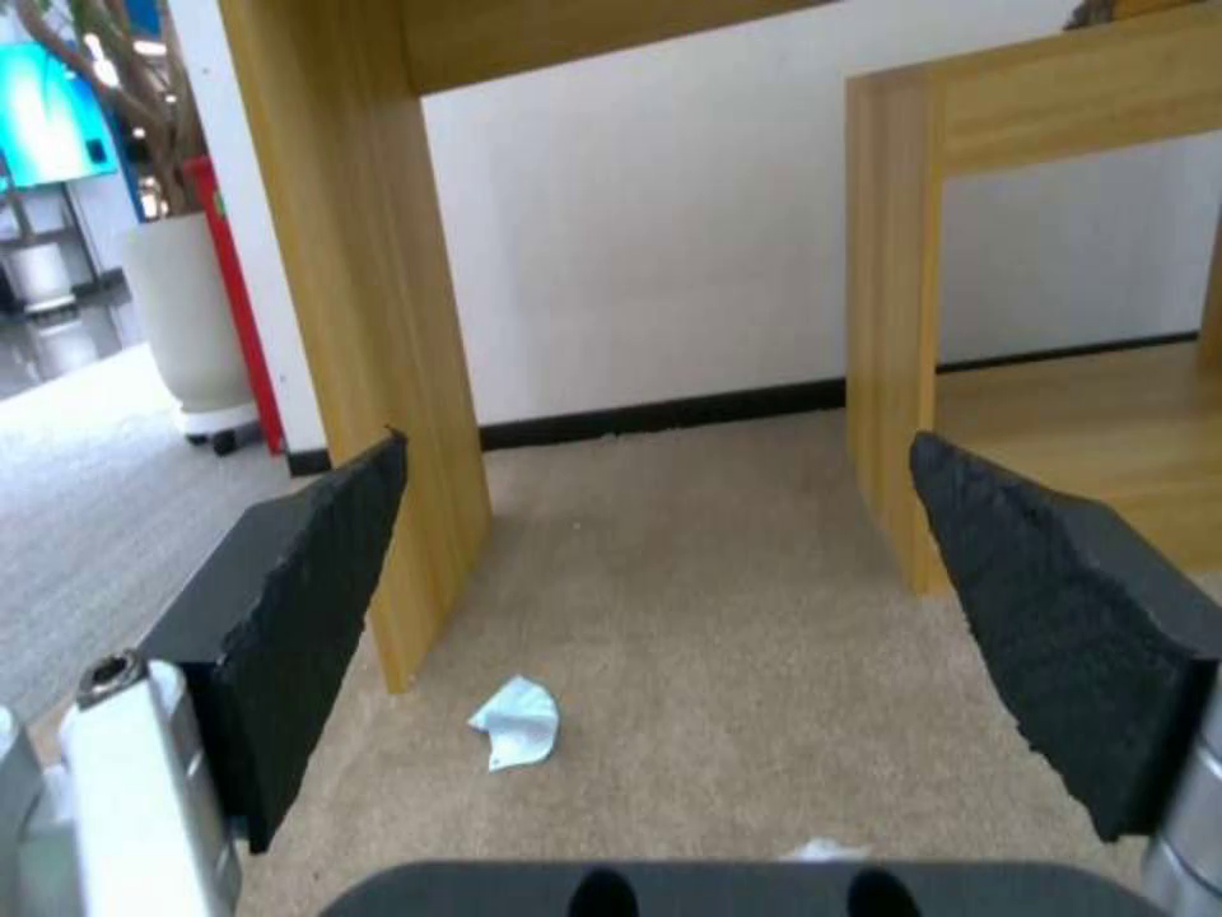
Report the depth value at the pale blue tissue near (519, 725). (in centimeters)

About 71.2 cm from the camera.

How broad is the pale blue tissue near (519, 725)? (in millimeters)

Roughly 84 mm.

